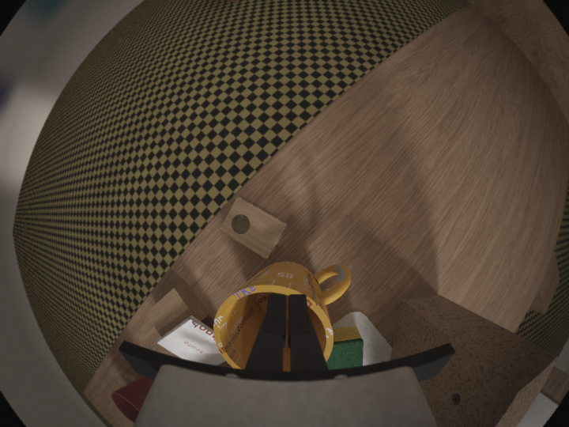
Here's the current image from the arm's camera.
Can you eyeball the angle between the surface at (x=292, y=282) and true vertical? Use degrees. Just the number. 1
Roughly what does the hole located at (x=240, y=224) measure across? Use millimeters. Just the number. 21
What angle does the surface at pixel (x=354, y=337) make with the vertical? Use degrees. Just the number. 2
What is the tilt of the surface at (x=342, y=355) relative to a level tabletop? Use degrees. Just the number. 0
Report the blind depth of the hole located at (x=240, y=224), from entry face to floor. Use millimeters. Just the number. 14
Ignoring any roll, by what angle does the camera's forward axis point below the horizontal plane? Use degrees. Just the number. 83
